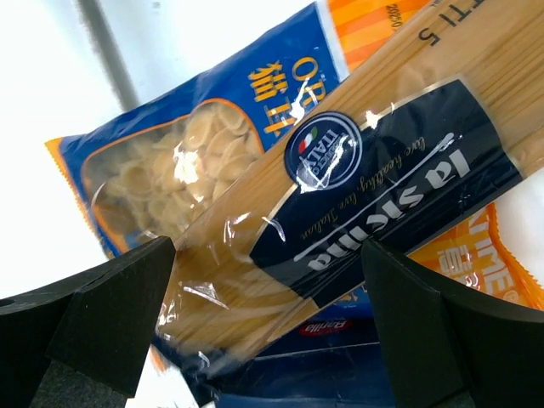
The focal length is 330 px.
| camera range to the blue label near [374, 187] | 12.7 cm |
| point [376, 34] distance to camera | 14.2 cm |
| depth at point [25, 371] | 6.5 cm |
| which farther point [372, 84] or point [79, 117] | point [79, 117] |
| distance from the blue label near [374, 187] to point [441, 372] | 6.8 cm |
| depth reading for point [454, 16] | 11.3 cm |
| camera-to-point [441, 372] distance | 7.6 cm |
